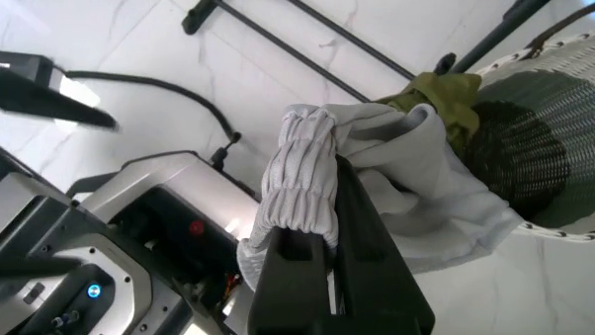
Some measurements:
How far is the spot at pixel column 350, row 27 located from the spot at pixel column 469, row 88 (cm)? No need to be exact.
About 60 centimeters

Does the spot at pixel column 279, row 74 appear deeper in the image than the spot at pixel column 133, row 291?
Yes

camera to the spot at pixel column 350, row 27 longer than camera to the spot at pixel column 587, row 152?
Yes

Depth ordering question: the spot at pixel column 195, row 15 in front of the spot at pixel column 469, row 88 relative to the camera?
No

